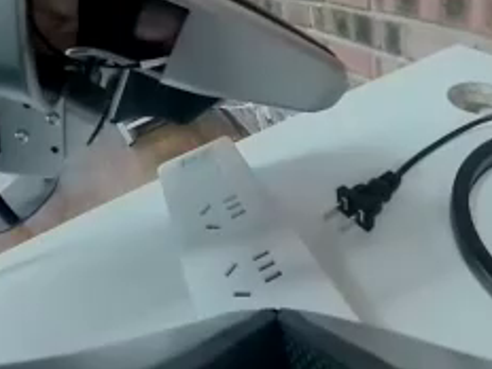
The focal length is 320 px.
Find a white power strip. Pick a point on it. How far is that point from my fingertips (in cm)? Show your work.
Where the fingertips would meet: pixel (260, 297), depth ≈ 10.7 cm
White power strip: pixel (242, 257), depth ≈ 13.7 cm
Ahead = object depth − fingertip depth = 13.7 − 10.7 = 3.0 cm
Right of the fingertips ≈ -1.0 cm
Down from the fingertips ≈ -0.4 cm
Total distance = √(ahead² + right² + down²) = √(3.0² + (-1.0)² + (-0.4)²) = 3.2 cm
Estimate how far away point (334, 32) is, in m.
0.560
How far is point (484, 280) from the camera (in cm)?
12.9
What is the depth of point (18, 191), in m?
1.631
